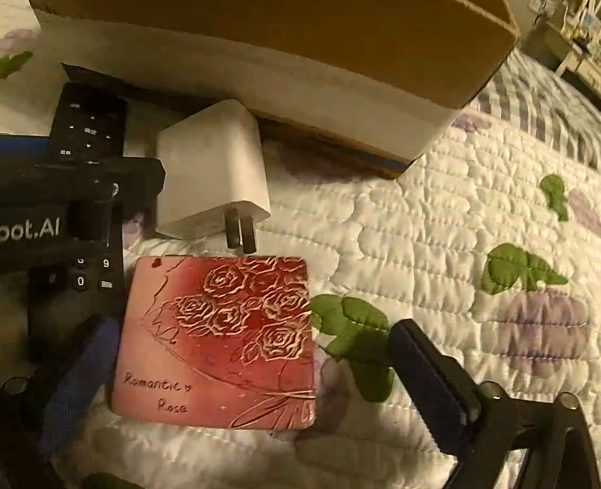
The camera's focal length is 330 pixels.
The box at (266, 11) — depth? about 84 millimetres
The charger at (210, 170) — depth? about 115 millimetres
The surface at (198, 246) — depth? about 127 millimetres
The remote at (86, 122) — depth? about 125 millimetres
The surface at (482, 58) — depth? about 80 millimetres
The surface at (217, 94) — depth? about 126 millimetres
